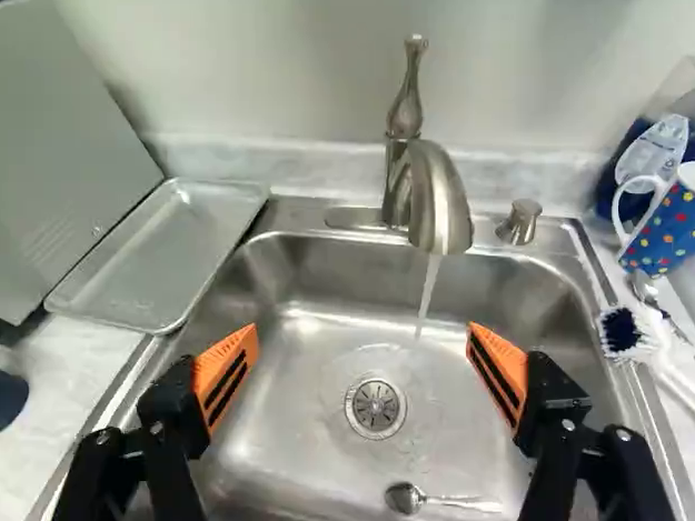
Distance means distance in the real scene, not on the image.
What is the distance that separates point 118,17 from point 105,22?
0.100 feet

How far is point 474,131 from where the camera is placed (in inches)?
16.91

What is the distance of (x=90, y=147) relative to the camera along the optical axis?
434 mm

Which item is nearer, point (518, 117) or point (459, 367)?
point (518, 117)

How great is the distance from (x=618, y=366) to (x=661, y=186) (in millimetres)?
240

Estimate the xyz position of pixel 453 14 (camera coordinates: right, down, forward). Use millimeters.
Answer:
(133, -309, 335)

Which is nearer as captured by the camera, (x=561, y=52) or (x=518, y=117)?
(x=561, y=52)

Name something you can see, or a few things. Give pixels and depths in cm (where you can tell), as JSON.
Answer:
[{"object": "metal tray", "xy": [162, 259], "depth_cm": 45.8}, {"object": "blue dotted mug", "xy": [671, 229]}, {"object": "brush", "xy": [634, 331], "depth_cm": 26.8}, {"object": "spoon", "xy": [407, 499], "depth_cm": 38.3}, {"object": "spout", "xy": [439, 208], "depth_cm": 20.5}]

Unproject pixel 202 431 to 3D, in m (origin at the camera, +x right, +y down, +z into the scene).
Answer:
(-0.066, 0.078, 0.120)

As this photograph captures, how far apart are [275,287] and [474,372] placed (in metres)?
0.42

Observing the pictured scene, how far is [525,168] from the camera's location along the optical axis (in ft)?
1.40

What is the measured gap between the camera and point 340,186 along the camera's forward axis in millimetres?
527

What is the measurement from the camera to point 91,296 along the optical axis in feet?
1.36

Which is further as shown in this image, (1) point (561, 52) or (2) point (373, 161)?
(2) point (373, 161)

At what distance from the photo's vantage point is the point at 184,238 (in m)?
0.49

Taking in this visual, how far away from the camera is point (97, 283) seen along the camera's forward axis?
430 mm

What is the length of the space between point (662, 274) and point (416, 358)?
0.40 meters

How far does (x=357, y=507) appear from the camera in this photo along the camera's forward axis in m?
0.39
